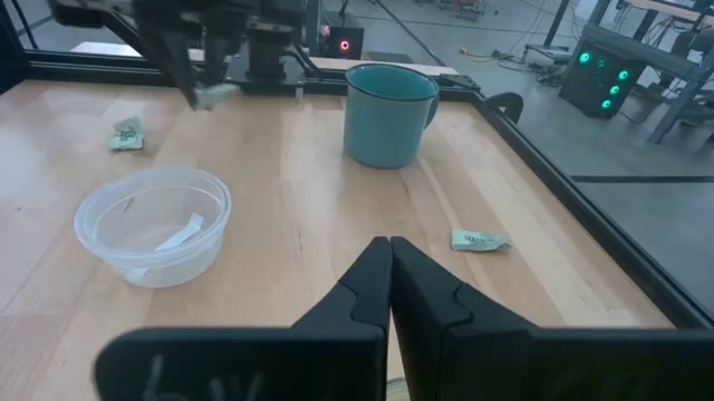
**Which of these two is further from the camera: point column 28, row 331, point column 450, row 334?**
point column 28, row 331

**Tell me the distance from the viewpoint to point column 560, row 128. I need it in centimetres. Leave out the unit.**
273.9

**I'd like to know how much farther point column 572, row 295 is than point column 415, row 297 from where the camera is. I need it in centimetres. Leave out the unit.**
24.4

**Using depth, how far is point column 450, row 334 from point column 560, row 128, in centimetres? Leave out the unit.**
314.3

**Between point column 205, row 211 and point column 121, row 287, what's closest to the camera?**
point column 121, row 287

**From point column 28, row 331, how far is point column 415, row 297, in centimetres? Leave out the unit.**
29.3

